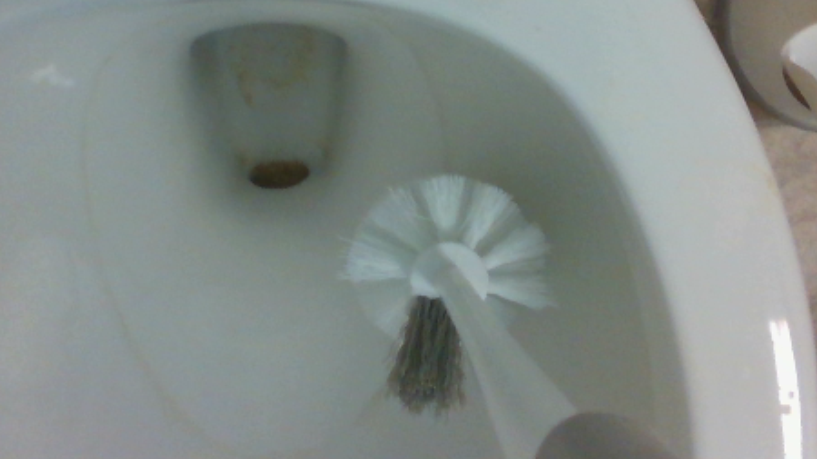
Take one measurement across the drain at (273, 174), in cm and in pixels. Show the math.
Actual span ≈ 3.0 cm
Edges: (249, 174), (307, 174)
Apparent span = 307 - 249 = 58 px
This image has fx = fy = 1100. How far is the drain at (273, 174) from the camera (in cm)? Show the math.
Depth = focal length · actual span / apparent span = 1100 · 3.0 / 58 = 56.9 cm
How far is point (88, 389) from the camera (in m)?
0.482
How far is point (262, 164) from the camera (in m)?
0.571
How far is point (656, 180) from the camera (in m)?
0.332
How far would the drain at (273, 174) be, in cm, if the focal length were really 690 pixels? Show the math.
Depth = focal length · actual span / apparent span = 690 · 3.0 / 58 = 35.7 cm
